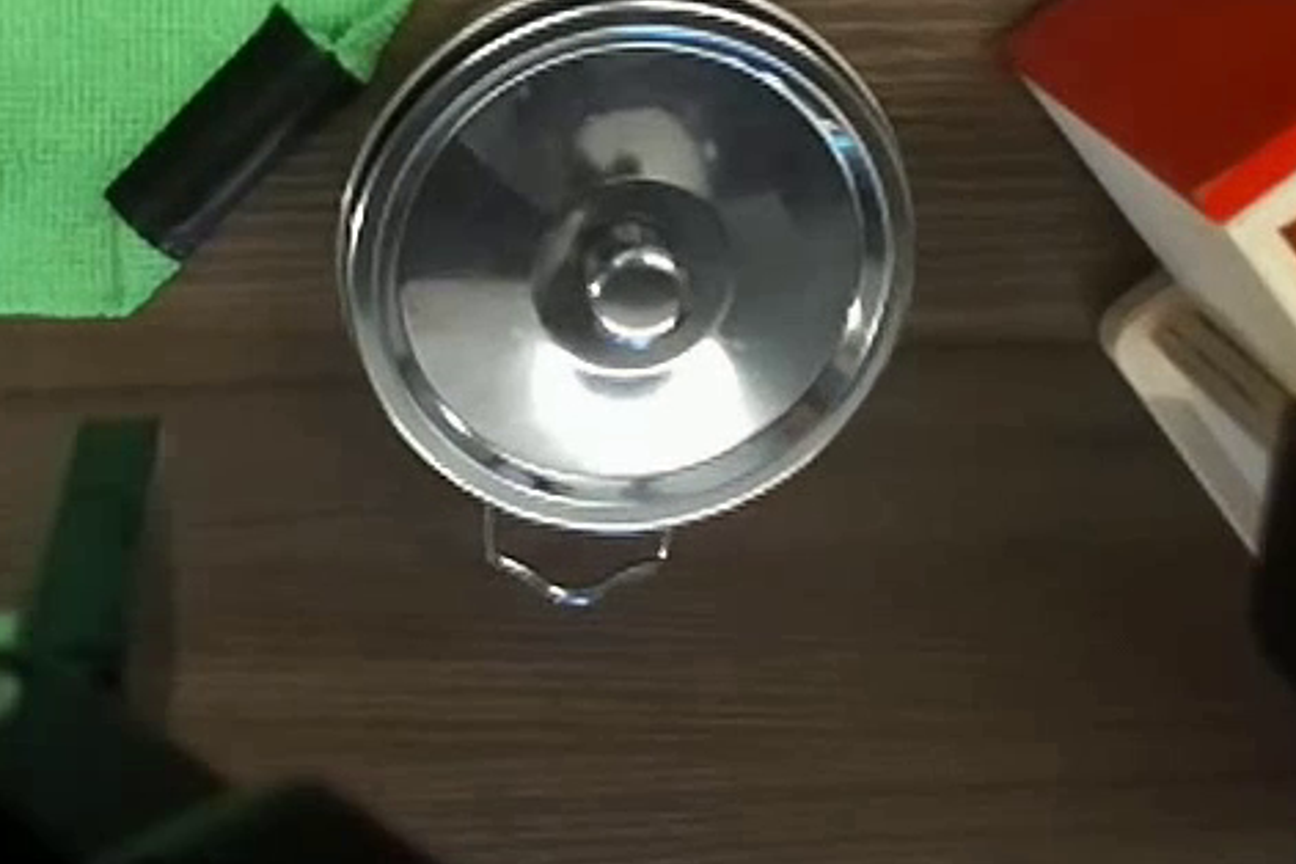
What would you say the width of the lid seen at (623, 254) is?

Around 3.9 in

